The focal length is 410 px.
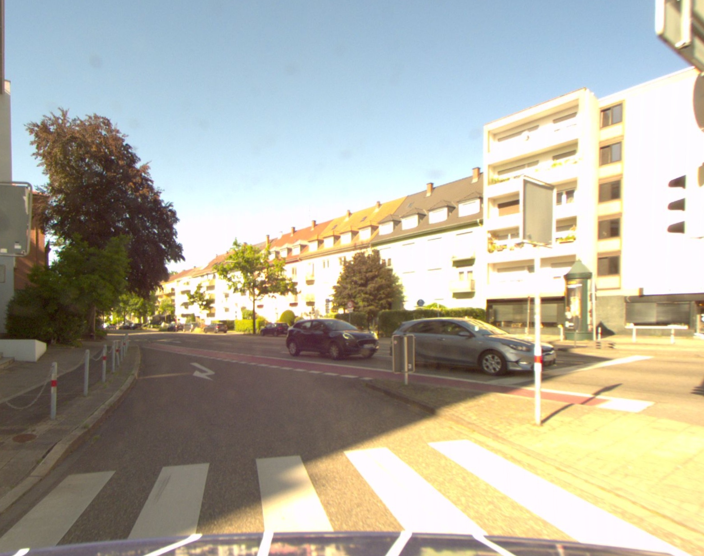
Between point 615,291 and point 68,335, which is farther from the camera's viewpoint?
point 615,291

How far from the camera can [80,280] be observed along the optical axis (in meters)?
20.2

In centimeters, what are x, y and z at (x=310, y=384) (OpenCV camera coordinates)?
(-105, 260, 976)

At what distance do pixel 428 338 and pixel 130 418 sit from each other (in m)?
8.17

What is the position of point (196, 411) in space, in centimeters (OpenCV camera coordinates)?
(-292, 249, 703)

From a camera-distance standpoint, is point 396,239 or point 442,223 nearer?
point 442,223

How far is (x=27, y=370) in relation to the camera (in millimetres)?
10881

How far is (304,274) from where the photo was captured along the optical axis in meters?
58.0

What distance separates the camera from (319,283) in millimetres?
55729

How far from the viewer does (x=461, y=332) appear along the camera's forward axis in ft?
41.1

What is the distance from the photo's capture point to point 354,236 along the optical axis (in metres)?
52.7

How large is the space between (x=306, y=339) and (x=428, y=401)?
9.14 metres

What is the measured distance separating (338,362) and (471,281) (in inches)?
1068

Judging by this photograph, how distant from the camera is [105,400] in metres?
7.42

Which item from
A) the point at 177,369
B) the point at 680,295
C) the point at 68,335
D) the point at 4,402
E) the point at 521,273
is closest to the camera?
the point at 4,402

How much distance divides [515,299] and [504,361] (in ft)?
93.7

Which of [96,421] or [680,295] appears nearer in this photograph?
[96,421]

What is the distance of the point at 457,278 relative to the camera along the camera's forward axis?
4116 centimetres

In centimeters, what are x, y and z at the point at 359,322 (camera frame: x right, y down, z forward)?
(38, 432, 3977)

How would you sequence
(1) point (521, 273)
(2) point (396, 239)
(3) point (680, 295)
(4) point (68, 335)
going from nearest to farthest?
(4) point (68, 335), (3) point (680, 295), (1) point (521, 273), (2) point (396, 239)

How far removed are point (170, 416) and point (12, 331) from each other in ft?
59.1

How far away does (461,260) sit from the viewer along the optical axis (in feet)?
135

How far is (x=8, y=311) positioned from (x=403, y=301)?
117 ft
